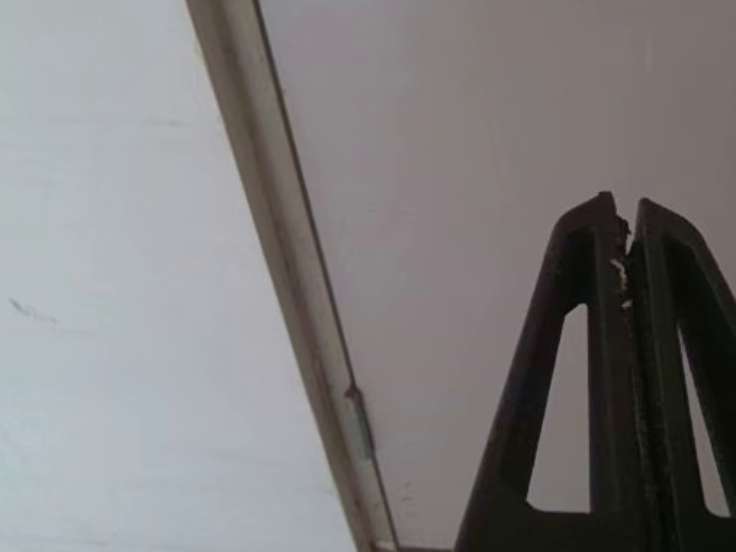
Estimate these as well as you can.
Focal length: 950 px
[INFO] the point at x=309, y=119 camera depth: 27 inches
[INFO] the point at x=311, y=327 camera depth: 33 inches
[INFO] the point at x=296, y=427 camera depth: 36 inches
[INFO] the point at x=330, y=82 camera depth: 26 inches
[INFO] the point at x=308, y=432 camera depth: 36 inches
